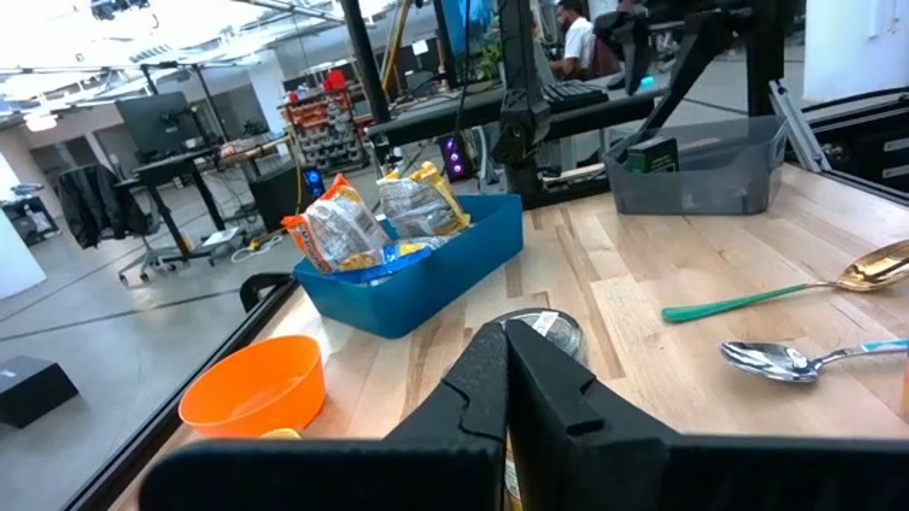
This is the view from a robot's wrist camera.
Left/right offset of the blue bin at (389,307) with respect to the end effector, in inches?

3.2 in left

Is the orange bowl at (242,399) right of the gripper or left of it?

left

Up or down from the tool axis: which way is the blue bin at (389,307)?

down

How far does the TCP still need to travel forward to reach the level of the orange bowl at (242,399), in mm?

259 mm

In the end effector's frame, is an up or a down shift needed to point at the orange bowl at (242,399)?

down

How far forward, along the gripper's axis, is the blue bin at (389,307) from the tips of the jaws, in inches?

12.8 in

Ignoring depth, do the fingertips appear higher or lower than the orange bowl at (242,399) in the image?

higher

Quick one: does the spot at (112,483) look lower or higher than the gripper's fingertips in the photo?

lower

